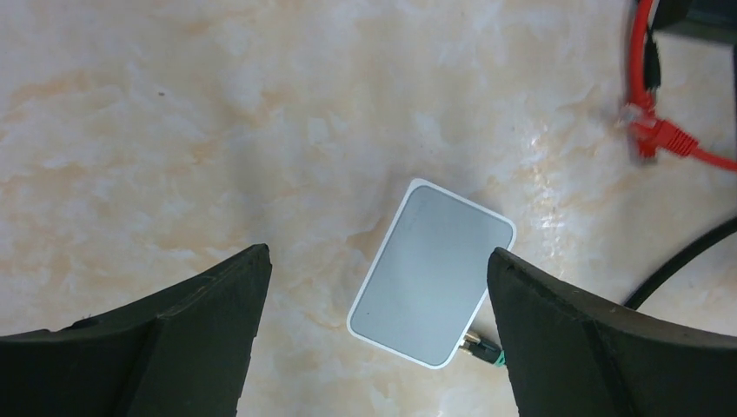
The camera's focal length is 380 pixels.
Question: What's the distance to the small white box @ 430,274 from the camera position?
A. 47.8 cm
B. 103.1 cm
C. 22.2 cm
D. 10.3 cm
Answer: C

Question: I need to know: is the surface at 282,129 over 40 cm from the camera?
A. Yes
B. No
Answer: B

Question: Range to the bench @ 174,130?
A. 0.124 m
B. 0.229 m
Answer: B

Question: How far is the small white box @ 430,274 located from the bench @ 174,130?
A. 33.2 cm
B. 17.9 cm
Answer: B

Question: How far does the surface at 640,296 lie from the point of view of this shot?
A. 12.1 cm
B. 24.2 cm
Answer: B

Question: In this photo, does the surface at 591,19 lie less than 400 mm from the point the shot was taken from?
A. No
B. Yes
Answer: B

